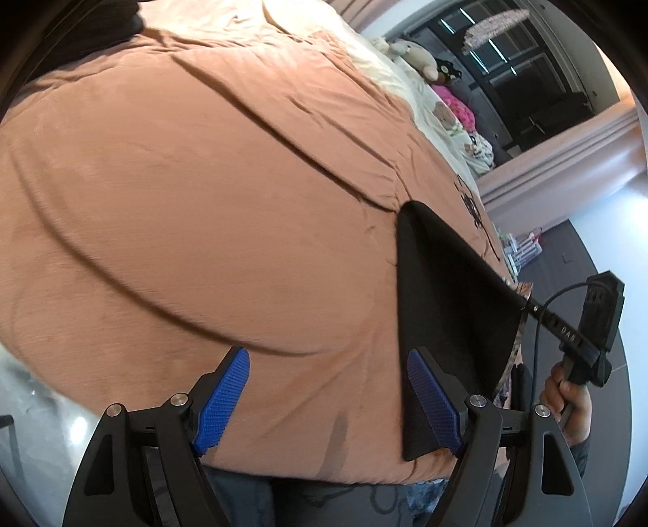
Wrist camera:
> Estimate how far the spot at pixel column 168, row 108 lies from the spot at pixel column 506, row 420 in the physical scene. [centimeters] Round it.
29
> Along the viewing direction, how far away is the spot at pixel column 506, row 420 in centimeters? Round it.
6
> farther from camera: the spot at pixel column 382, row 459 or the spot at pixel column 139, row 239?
spot at pixel column 382, row 459
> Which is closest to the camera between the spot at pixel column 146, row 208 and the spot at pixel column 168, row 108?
spot at pixel column 146, row 208
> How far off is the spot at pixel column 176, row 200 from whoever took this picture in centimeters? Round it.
13
